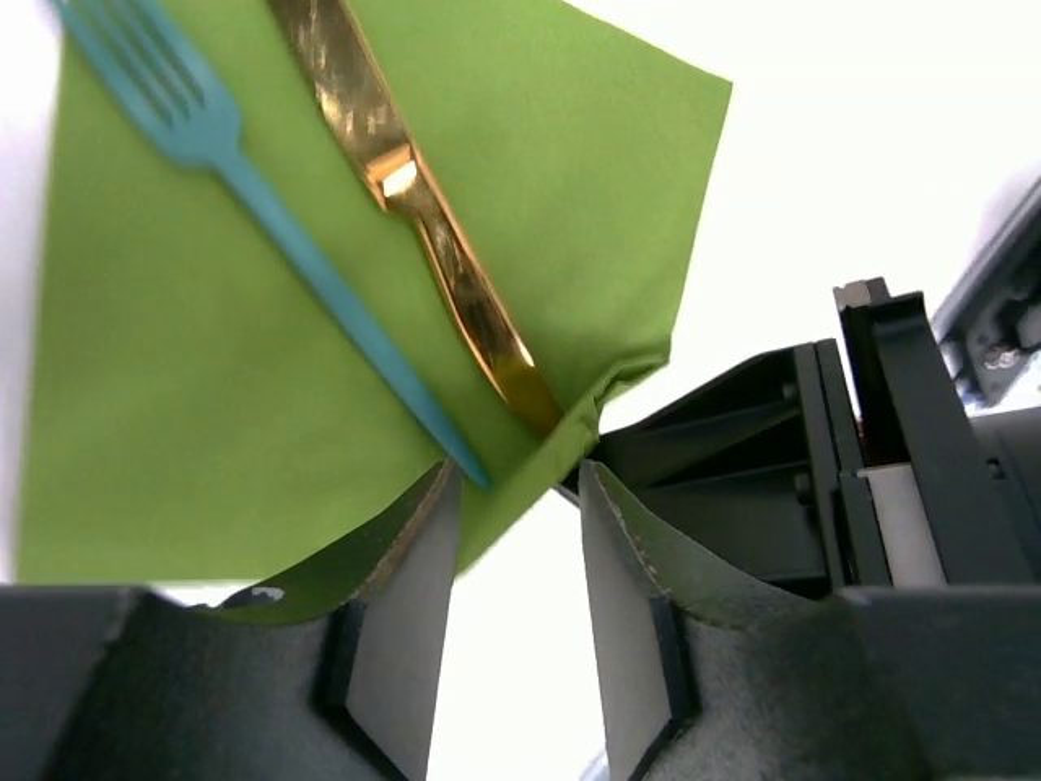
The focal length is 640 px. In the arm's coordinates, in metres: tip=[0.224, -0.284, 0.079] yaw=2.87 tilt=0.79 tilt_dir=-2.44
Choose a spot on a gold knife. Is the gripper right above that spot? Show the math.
Gold knife: at (327, 39)
Going straight down, the gripper lands at: (419, 408)
Gap right in the image ~ -0.022 m
Gap up in the image ~ 0.104 m
Image right, in the arm's axes = (cos(yaw), sin(yaw)) = (cos(2.87), sin(2.87)) = (-0.963, 0.268)
Image up, in the arm's axes = (-sin(yaw), cos(yaw)) = (-0.268, -0.963)
Move = gap right * image right + gap up * image up = -0.022 * (-0.963, 0.268) + 0.104 * (-0.268, -0.963) = (-0.007, -0.106) m
Target = tip + move = (0.224, -0.284) + (-0.007, -0.106) = (0.217, -0.390) m
Length of the move = sqrt((-0.007)**2 + (-0.106)**2) = 0.106 m
Lined up (within 0.02 m)? 0.106 >= 0.02, so no
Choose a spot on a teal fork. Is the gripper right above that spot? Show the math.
Teal fork: at (150, 65)
Going straight down, the gripper lands at: (419, 408)
Gap right in the image ~ -0.063 m
Gap up in the image ~ 0.093 m
Image right, in the arm's axes = (cos(yaw), sin(yaw)) = (cos(2.87), sin(2.87)) = (-0.963, 0.268)
Image up, in the arm's axes = (-sin(yaw), cos(yaw)) = (-0.268, -0.963)
Move = gap right * image right + gap up * image up = -0.063 * (-0.963, 0.268) + 0.093 * (-0.268, -0.963) = (0.036, -0.106) m
Target = tip + move = (0.224, -0.284) + (0.036, -0.106) = (0.260, -0.390) m
Length of the move = sqrt(0.036**2 + (-0.106)**2) = 0.112 m
Lined up (within 0.02 m)? 0.112 >= 0.02, so no
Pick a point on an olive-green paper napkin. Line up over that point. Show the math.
Olive-green paper napkin: at (215, 435)
Going straight down, the gripper lands at: (419, 408)
Gap right in the image ~ -0.060 m
Gap up in the image ~ 0.000 m
Image right, in the arm's axes = (cos(yaw), sin(yaw)) = (cos(2.87), sin(2.87)) = (-0.963, 0.268)
Image up, in the arm's axes = (-sin(yaw), cos(yaw)) = (-0.268, -0.963)
Move = gap right * image right + gap up * image up = -0.060 * (-0.963, 0.268) + 0.000 * (-0.268, -0.963) = (0.058, -0.016) m
Target = tip + move = (0.224, -0.284) + (0.058, -0.016) = (0.282, -0.300) m
Length of the move = sqrt(0.058**2 + (-0.016)**2) = 0.060 m
Lined up before moving (within 0.02 m)? 0.060 >= 0.02, so no
